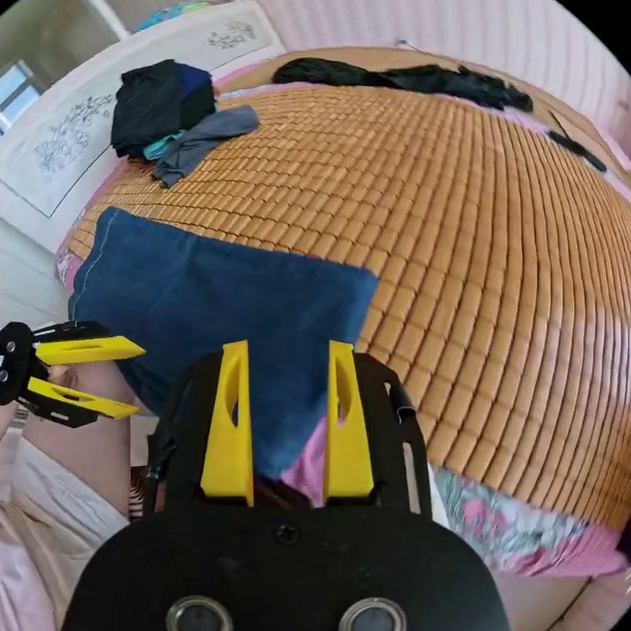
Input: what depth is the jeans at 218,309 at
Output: 30.7 centimetres
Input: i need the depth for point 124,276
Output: 37.4 centimetres
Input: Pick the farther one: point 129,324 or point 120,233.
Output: Point 120,233
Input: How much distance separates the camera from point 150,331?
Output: 31.9 centimetres
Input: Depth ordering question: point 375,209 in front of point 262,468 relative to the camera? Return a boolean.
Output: False
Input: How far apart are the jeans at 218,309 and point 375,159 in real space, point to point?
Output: 40.8 centimetres
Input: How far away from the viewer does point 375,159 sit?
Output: 42.5 centimetres
